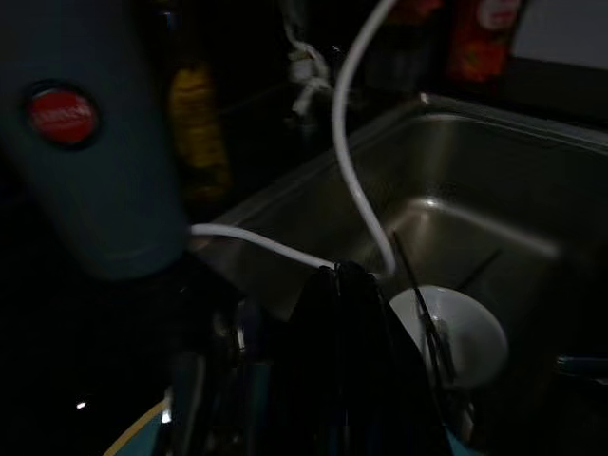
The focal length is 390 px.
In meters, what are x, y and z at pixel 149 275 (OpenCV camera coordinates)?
(-0.143, 0.044, 0.347)

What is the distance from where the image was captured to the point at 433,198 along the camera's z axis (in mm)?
721

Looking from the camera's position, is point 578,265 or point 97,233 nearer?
point 97,233

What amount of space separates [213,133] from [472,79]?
49.0cm

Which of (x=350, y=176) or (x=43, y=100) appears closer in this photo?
(x=43, y=100)

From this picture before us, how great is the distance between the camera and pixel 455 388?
1.538 ft

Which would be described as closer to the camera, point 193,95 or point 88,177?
point 88,177

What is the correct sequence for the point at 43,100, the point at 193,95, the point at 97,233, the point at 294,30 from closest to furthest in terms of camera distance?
the point at 43,100 → the point at 97,233 → the point at 193,95 → the point at 294,30

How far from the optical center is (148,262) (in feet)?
1.114

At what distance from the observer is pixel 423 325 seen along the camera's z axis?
531mm

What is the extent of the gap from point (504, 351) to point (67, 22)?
0.538 m

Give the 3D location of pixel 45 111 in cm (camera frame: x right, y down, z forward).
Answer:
(-16.1, -7.0, 23.5)

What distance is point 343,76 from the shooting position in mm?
396

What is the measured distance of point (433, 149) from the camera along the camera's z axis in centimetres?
66.7

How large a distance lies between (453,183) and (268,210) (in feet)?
1.285

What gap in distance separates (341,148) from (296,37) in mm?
203

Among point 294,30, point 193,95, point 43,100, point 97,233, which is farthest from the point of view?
point 294,30

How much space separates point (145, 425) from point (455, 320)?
0.441m

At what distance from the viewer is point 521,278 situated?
1.980 ft

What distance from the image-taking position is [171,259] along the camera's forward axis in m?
0.357

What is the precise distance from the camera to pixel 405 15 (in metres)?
0.579

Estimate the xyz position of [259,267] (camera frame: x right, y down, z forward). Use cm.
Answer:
(-5.6, 4.8, 44.9)

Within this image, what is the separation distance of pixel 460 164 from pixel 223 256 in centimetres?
46.3
